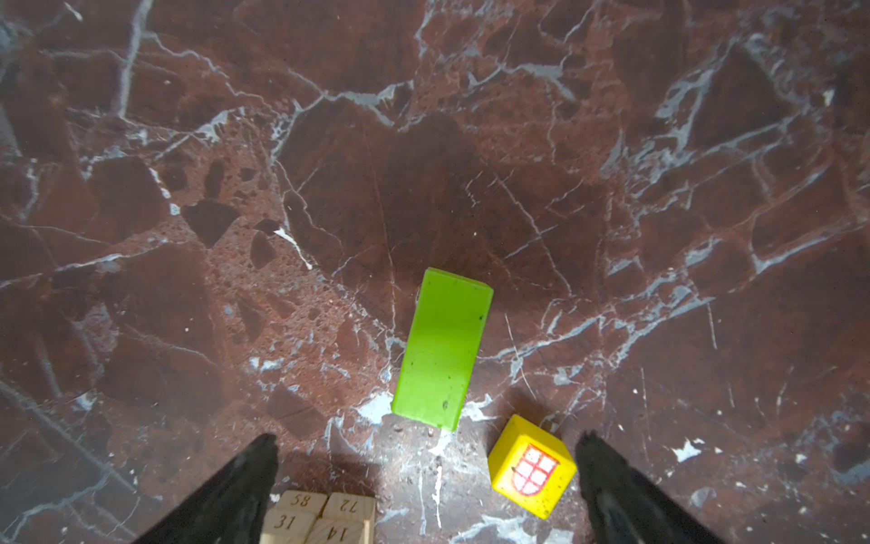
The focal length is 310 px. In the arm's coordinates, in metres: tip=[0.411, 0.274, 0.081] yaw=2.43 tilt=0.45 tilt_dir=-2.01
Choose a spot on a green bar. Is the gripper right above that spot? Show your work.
Green bar: at (454, 299)
Going straight down, the gripper lands at: (431, 395)
Offset right in the picture: about 0.009 m
Offset up in the picture: about 0.040 m
Picture right, in the arm's axes = (cos(yaw), sin(yaw)) = (cos(2.43), sin(2.43)) = (-0.757, 0.653)
Picture up, in the arm's axes = (-sin(yaw), cos(yaw)) = (-0.653, -0.757)
Move = offset right * picture right + offset up * picture up = 0.009 * (-0.757, 0.653) + 0.040 * (-0.653, -0.757) = (-0.033, -0.024) m
New position = tip + move = (0.411, 0.274) + (-0.033, -0.024) = (0.378, 0.250) m
Distance to move = sqrt((-0.033)^2 + (-0.024)^2) = 0.041 m
Lined up (within 0.02 m)? 0.041 >= 0.02, so no
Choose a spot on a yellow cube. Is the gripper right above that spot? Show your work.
Yellow cube: at (533, 469)
Going straight down, the gripper lands at: (431, 395)
Offset right in the picture: about 0.046 m
Offset up in the picture: about -0.035 m
Picture right, in the arm's axes = (cos(yaw), sin(yaw)) = (cos(2.43), sin(2.43)) = (-0.757, 0.653)
Picture up, in the arm's axes = (-sin(yaw), cos(yaw)) = (-0.653, -0.757)
Move = offset right * picture right + offset up * picture up = 0.046 * (-0.757, 0.653) + (-0.035) * (-0.653, -0.757) = (-0.012, 0.057) m
New position = tip + move = (0.411, 0.274) + (-0.012, 0.057) = (0.399, 0.331) m
Distance to move = sqrt((-0.012)^2 + 0.057^2) = 0.058 m
Lined up (within 0.02 m)? 0.058 >= 0.02, so no
